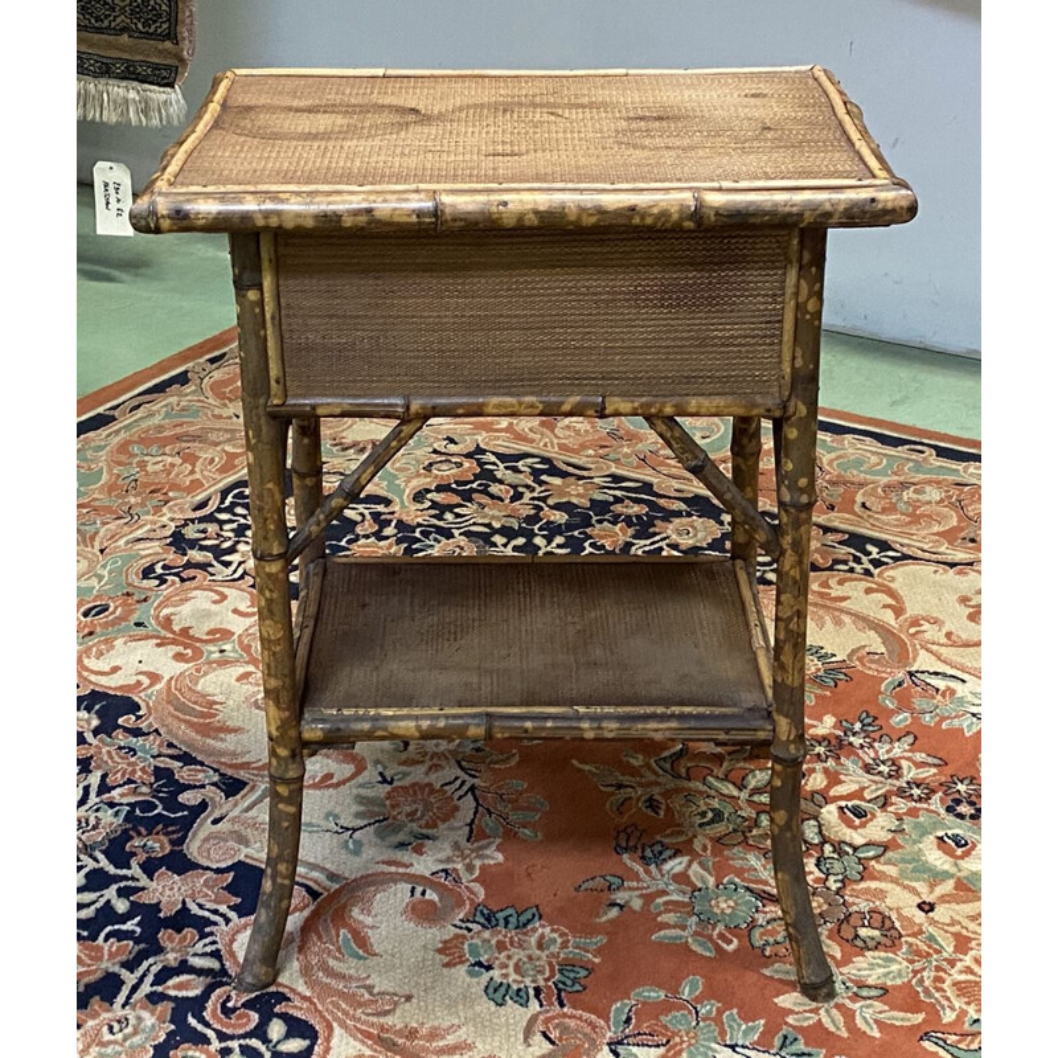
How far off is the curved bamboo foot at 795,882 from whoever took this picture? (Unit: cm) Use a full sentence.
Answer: In this image, the depth of the curved bamboo foot at 795,882 is roughly 169.3 cm.
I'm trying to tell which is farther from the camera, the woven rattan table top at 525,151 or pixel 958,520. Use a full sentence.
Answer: In this photo, of the woven rattan table top at 525,151 and pixel 958,520, the more distant one is pixel 958,520.
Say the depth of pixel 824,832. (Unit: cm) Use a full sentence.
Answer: The distance between the lens and pixel 824,832 is 183.6 cm.
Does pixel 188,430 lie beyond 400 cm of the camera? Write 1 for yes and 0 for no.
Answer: 0
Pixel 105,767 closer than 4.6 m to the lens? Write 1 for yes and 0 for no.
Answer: 1
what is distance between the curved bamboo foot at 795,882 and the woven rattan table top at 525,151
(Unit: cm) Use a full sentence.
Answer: The vector from the curved bamboo foot at 795,882 to the woven rattan table top at 525,151 has a length of 62.1 cm.
